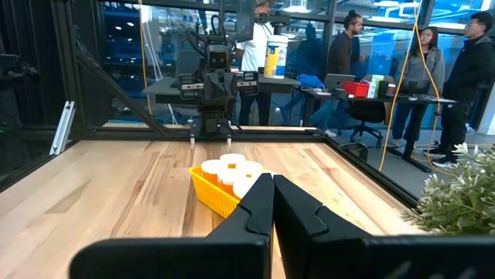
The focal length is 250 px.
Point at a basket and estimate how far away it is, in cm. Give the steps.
Pixel: (356, 88)
Edges: (344, 89), (367, 90)
Span in pixels = sqrt((367 - 344)^2 + (90 - 89)^2) = 23 px
True span: about 23.8 cm
Distance = focal length * true span / span in pixels = 250 * 23.8 / 23 = 258.7 cm
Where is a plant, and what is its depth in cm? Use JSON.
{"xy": [454, 211], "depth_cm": 19.0}
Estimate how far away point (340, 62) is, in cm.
303.9
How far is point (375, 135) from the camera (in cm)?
336.1
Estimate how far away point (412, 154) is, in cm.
316.3
